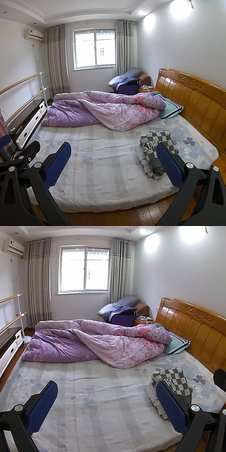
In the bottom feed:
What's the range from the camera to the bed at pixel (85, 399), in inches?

Around 30.2 in

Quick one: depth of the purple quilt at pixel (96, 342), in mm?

Around 1219 mm

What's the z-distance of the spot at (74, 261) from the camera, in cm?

Around 284.0 cm

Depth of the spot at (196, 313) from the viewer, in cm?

Around 133.2 cm

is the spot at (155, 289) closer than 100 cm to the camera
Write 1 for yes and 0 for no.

0

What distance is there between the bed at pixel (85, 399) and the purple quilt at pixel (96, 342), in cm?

Around 57.9 cm

